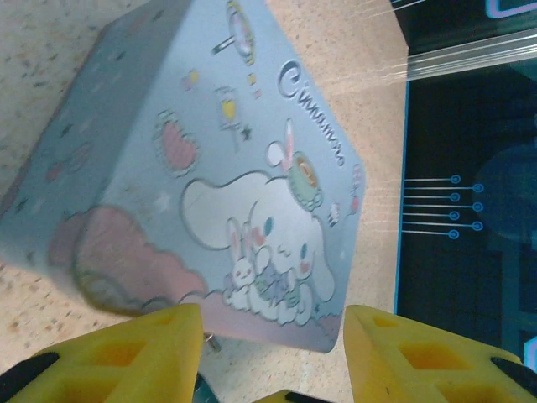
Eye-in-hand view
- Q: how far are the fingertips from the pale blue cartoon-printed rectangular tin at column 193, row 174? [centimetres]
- 5 centimetres
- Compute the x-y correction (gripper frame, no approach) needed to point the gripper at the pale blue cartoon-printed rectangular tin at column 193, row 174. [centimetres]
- left: 3 centimetres, up: 3 centimetres
